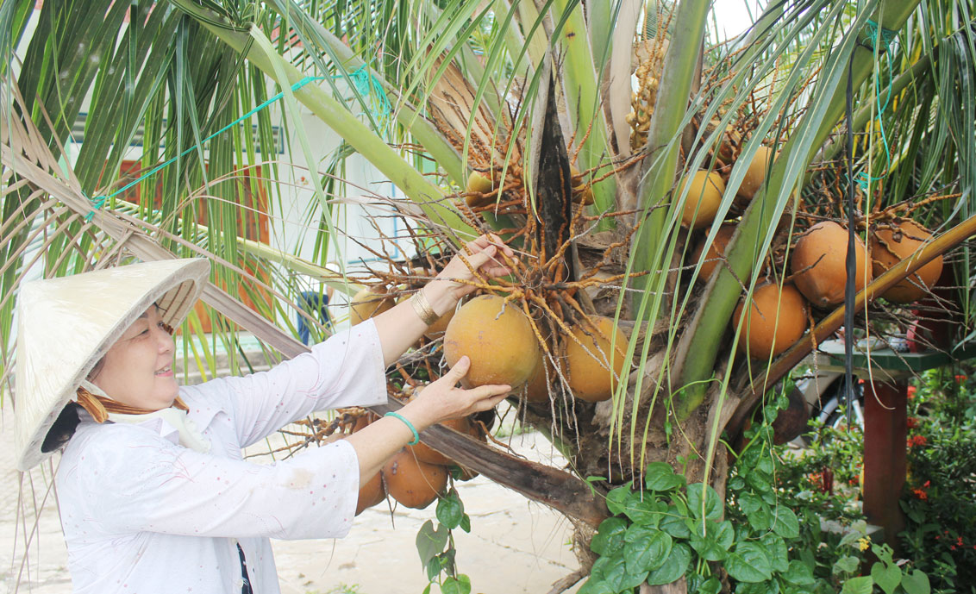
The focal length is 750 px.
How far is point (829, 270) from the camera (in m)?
1.42
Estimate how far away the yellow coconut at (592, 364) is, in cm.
131.6
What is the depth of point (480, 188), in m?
1.45
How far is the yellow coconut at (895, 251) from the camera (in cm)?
146.8
